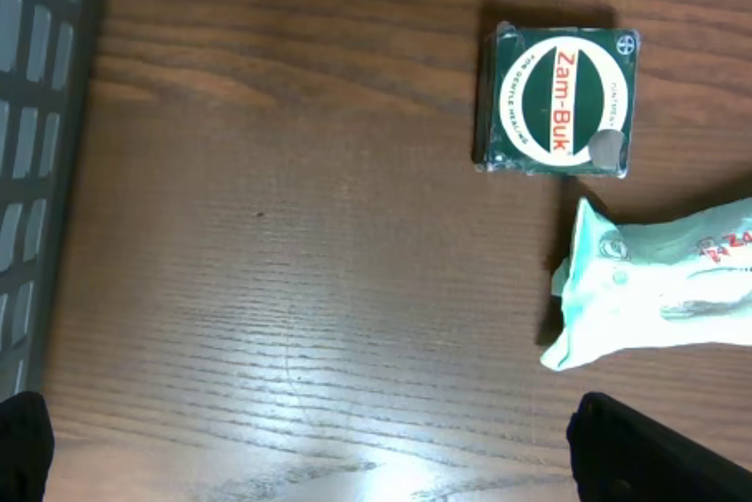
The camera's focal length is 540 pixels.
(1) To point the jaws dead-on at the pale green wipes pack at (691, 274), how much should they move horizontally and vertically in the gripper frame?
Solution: Right: 16.3 cm; down: 4.2 cm
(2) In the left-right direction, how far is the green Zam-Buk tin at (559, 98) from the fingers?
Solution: Right: 11.1 cm
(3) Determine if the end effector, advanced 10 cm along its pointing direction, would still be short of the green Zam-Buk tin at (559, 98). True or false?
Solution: True
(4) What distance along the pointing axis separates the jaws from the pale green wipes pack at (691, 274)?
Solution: 12.5 cm
